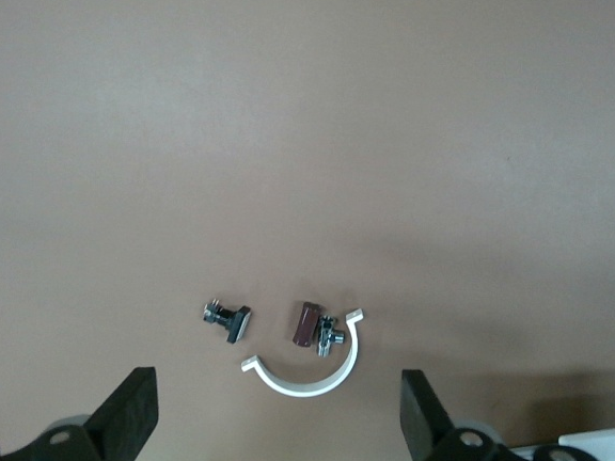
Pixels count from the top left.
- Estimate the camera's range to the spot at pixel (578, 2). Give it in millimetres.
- Somewhere near 563 millimetres.
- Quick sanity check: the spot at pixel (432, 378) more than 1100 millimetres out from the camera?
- No.
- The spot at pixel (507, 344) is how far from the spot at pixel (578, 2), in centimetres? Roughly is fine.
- My estimate is 49 centimetres.
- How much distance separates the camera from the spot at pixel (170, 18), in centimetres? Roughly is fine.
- Roughly 56 centimetres from the viewpoint.
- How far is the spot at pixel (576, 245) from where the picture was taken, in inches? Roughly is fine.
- Looks like 24 inches.
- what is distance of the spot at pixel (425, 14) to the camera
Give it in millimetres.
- 563 millimetres.
